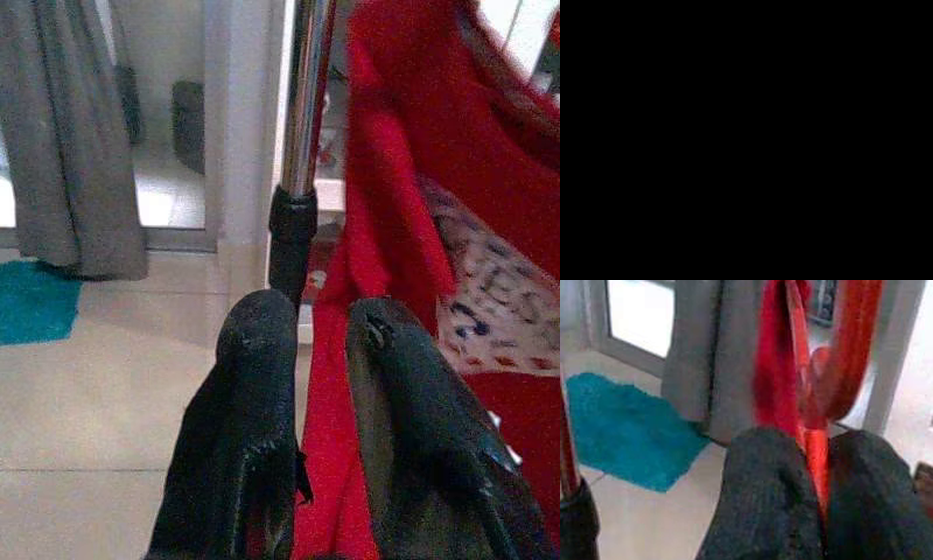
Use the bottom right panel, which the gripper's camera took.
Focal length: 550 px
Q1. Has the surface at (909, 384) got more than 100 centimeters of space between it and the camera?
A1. No

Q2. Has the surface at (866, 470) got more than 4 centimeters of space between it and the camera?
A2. Yes

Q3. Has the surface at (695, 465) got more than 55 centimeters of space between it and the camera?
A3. Yes

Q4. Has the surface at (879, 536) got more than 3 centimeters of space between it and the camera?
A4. Yes

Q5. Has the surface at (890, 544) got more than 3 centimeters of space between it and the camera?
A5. Yes

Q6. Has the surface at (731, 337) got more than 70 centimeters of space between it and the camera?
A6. Yes

